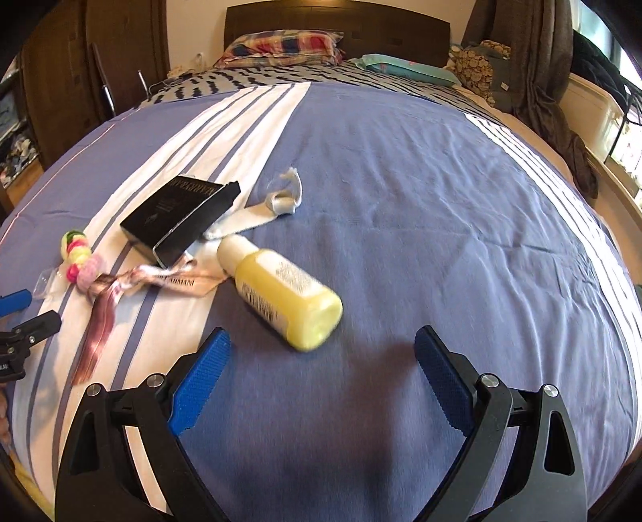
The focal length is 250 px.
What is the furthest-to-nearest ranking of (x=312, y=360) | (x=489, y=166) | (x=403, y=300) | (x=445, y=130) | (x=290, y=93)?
(x=290, y=93) → (x=445, y=130) → (x=489, y=166) → (x=403, y=300) → (x=312, y=360)

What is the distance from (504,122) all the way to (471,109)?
18.0 cm

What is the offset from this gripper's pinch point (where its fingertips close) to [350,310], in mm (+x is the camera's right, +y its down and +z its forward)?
(15, -12, 0)

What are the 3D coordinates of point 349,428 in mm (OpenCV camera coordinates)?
(13, 71, 89)

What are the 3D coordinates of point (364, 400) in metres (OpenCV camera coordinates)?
(0.020, 0.061, 0.098)

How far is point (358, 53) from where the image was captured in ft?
3.578

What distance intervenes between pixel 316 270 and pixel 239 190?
0.304ft

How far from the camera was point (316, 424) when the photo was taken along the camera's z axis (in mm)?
91

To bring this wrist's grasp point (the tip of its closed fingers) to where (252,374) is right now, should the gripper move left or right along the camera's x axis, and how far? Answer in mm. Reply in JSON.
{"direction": "left", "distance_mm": 33}

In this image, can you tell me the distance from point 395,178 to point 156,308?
229 millimetres

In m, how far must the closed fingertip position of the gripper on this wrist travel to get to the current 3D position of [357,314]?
0.021

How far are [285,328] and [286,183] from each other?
0.105 metres

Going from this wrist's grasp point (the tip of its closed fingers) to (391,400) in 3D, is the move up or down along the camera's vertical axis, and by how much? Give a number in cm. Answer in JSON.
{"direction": "down", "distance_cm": 2.5}

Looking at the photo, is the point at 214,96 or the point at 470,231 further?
the point at 214,96

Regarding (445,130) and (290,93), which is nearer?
(445,130)

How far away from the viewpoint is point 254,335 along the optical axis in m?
0.120

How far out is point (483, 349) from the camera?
0.364ft

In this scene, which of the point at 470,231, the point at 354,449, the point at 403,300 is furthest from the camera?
the point at 470,231

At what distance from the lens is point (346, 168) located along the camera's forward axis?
22.9 cm

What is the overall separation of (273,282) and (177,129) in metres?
0.408

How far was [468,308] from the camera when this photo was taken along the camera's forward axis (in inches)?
5.05

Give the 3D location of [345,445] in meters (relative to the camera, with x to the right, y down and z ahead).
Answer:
(0.011, 0.077, 0.085)

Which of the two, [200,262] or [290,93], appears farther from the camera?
[290,93]

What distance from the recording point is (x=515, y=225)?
207 millimetres

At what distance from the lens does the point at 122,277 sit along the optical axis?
117 millimetres

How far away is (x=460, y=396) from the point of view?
63 millimetres

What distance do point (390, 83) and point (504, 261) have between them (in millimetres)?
876
